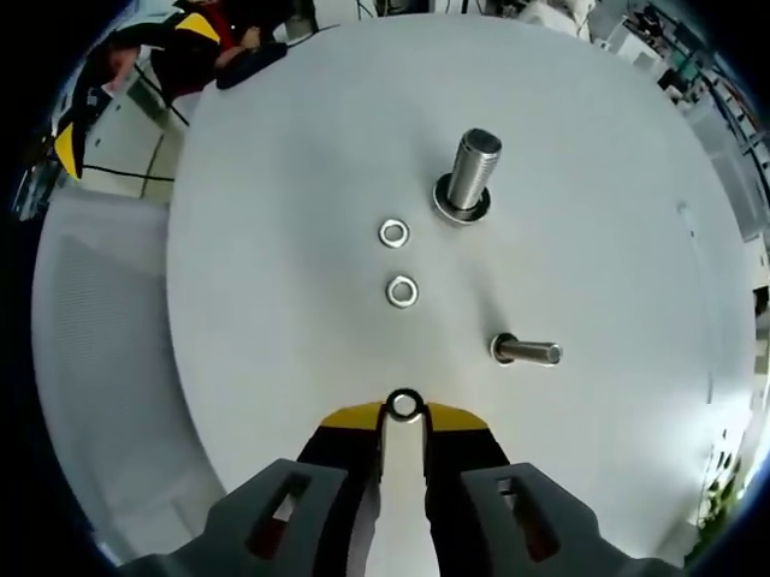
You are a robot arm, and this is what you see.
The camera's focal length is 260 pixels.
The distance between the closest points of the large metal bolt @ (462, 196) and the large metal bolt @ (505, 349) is 0.066 meters.
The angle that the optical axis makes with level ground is 79 degrees.
